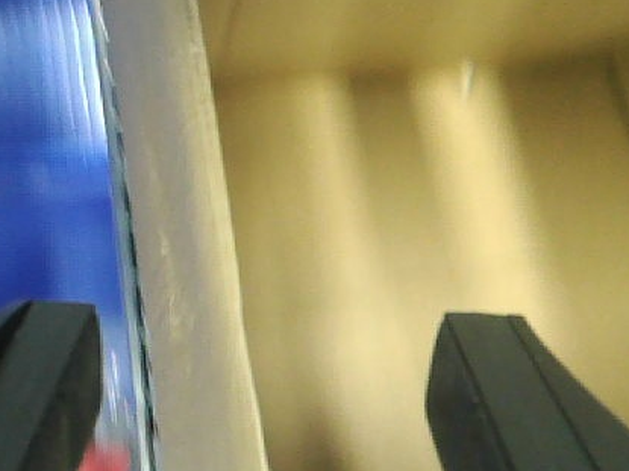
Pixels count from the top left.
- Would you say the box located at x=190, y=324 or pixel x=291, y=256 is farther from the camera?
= pixel x=291, y=256
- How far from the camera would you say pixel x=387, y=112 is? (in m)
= 0.431
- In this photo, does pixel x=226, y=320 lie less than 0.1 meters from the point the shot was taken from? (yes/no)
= No.
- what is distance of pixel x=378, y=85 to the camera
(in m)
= 0.434
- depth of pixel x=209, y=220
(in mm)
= 161
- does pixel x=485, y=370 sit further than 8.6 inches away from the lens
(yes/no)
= No.
